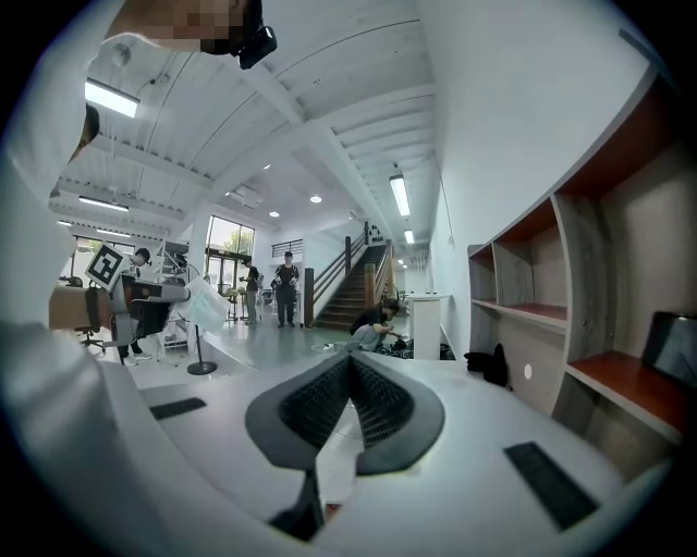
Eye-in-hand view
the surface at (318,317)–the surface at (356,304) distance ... 0.95 metres.
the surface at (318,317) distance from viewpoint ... 3.75 metres.
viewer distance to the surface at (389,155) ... 1.94 metres.
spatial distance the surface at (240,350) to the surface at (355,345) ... 1.65 metres.
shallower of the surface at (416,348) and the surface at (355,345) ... The surface at (416,348).
